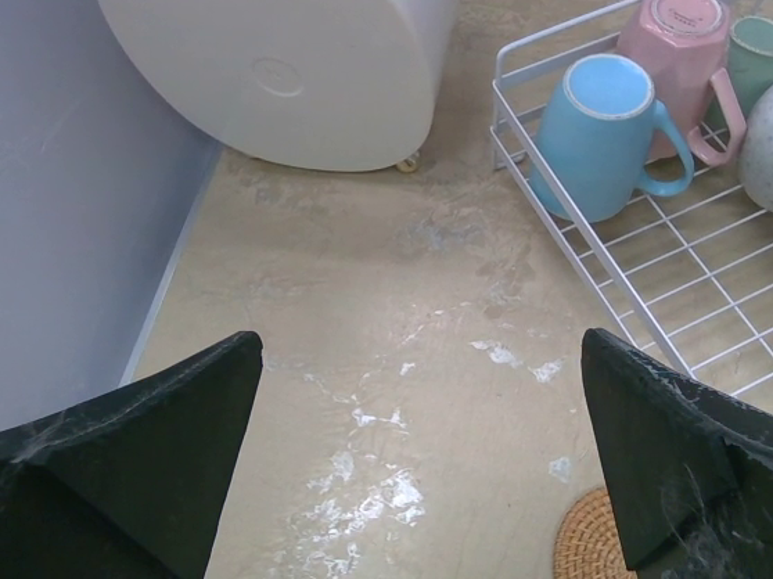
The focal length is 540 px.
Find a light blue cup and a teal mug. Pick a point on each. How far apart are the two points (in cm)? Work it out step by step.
Light blue cup: at (601, 115), depth ≈ 33.2 cm
Teal mug: at (762, 58), depth ≈ 40.8 cm
Offset in the image plane ≈ 15.9 cm
Depth offset = 40.8 − 33.2 = 7.6 cm
Total distance = √(offset in the image plane² + depth offset²) = √(15.9² + 7.6²) = 17.6 cm
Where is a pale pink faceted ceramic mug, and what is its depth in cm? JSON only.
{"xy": [675, 35], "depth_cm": 35.3}
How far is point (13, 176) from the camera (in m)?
0.345
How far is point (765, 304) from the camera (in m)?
0.425
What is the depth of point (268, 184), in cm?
50.4
